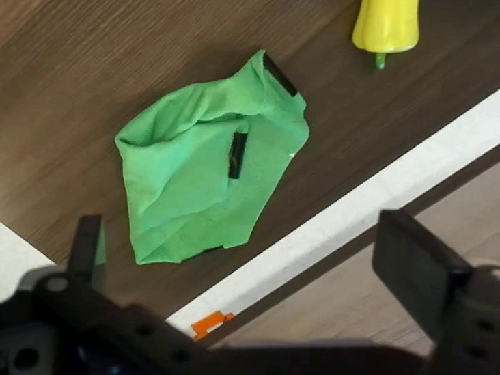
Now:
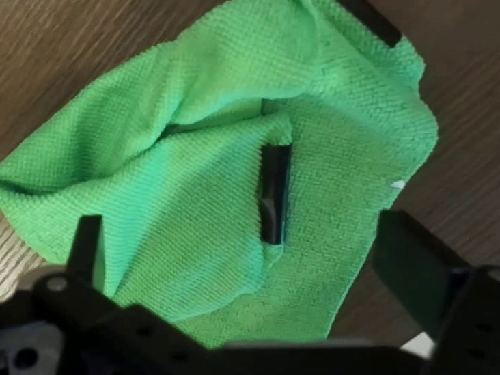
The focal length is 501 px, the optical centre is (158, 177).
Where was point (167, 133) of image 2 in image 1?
[196, 123]
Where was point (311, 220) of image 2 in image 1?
[252, 168]
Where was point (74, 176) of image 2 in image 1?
[148, 139]
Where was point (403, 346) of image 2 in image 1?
[288, 234]
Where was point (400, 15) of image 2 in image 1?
[298, 83]
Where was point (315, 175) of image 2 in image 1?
[256, 147]
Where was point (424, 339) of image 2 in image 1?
[298, 231]
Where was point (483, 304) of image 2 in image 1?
on the gripper
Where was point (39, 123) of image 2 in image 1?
[132, 112]
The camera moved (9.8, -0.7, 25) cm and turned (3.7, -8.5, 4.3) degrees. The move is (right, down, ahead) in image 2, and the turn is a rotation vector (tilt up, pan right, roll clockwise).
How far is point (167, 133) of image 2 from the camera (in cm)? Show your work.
In image 1: (196, 123)
Lens distortion: small
Without the rotation = (196, 123) rotated by (-3.7, 8.5, -4.3) degrees = (269, 149)
Parallax in x = 269 - 167 = 102 px
Pixels from centre = 269 - 158 = 111 px
Depth = (focal length × move right - pixels from centre × move ahead) / parallax = (501 × 9.8 - 111 × 25) / 102 = (4909.8 - 2775) / 102 = 2134.8 / 102 = 20.9 cm
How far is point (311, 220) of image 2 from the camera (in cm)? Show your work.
In image 1: (252, 168)
Lens distortion: small
Without the rotation = (252, 168) rotated by (-3.7, 8.5, -4.3) degrees = (332, 191)
Parallax in y = 191 - 220 = -29 px
Pixels from centre = 191 - 177 = 14 px
Depth = (focal length × move down - pixels from centre × move ahead) / parallax = (501 × (-0.7) - 14 × 25) / (-29) = (-350.7 - 350) / (-29) = -700.7 / (-29) = 24.2 cm
